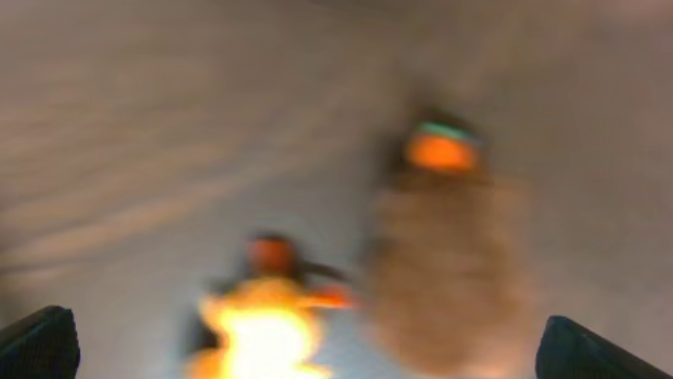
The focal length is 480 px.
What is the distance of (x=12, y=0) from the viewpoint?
28.4 centimetres

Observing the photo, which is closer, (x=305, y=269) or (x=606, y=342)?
(x=606, y=342)

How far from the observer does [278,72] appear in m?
0.294

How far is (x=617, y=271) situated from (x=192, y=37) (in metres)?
0.299

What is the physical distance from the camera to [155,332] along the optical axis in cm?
29.7

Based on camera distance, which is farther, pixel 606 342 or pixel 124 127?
pixel 124 127

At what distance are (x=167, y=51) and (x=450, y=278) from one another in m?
0.212

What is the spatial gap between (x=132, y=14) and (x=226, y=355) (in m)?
0.215

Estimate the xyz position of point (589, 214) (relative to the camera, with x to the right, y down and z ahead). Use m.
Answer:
(0.154, 0.015, 0.307)

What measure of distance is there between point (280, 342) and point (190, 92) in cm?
15.8

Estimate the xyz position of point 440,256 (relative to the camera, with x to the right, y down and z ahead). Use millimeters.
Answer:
(51, 33, 246)

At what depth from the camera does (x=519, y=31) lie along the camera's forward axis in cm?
30.0

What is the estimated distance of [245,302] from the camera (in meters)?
0.276

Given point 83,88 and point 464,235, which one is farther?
point 83,88

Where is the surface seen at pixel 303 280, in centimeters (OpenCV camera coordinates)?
(-2.1, 5.6, 30.0)

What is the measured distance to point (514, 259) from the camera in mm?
306

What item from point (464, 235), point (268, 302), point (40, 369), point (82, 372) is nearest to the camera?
point (40, 369)

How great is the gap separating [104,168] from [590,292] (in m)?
0.311

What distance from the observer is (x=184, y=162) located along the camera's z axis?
29.4 cm

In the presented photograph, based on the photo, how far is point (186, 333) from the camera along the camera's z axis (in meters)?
0.298

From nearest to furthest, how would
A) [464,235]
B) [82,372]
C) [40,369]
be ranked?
[40,369], [464,235], [82,372]

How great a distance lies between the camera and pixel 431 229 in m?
0.249

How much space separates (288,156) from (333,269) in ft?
0.246
